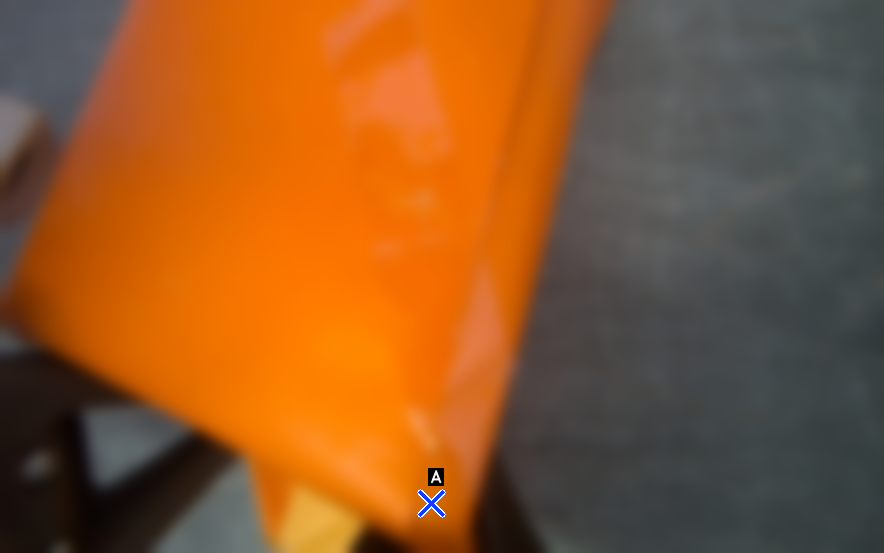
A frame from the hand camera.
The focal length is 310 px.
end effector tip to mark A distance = 38 millimetres
